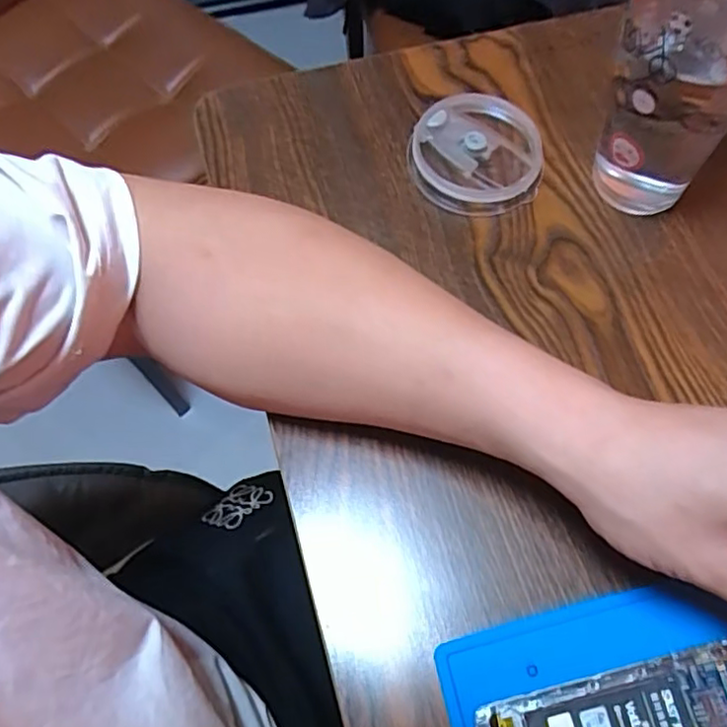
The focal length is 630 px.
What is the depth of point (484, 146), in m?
0.38
